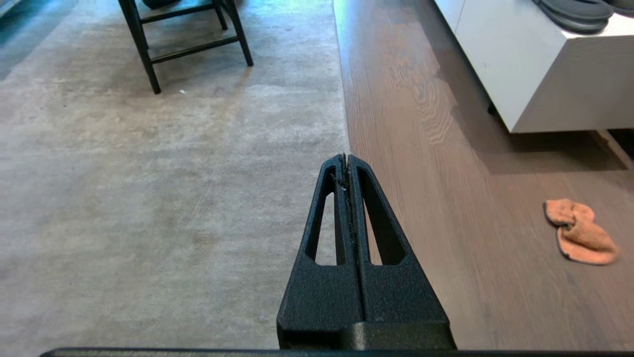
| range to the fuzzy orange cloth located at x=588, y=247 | 83.4 cm. |
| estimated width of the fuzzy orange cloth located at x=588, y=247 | 10.9 cm. |
